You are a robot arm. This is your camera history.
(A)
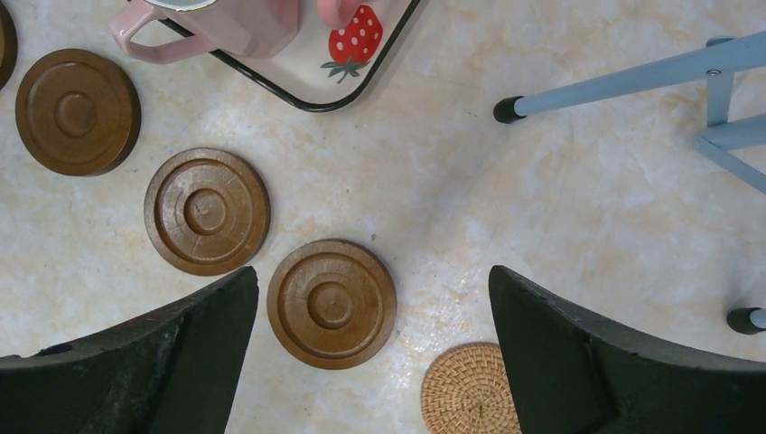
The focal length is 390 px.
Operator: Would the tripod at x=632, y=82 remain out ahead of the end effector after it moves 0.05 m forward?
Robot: yes
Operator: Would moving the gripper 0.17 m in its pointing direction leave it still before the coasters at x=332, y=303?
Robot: no
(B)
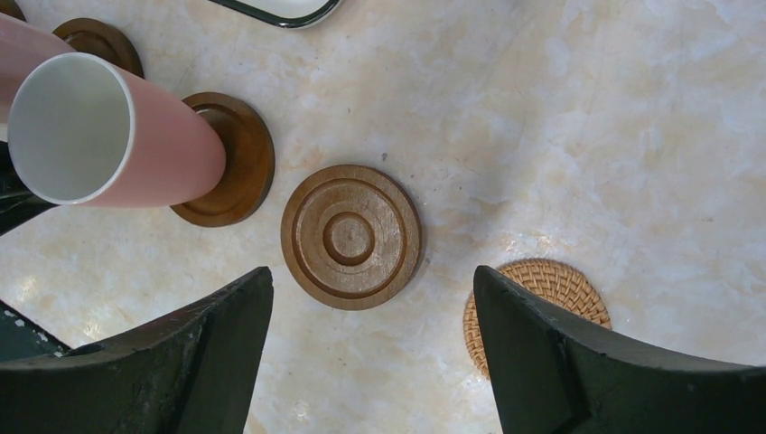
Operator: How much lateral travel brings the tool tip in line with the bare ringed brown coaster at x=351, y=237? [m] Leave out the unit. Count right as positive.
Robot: -0.020
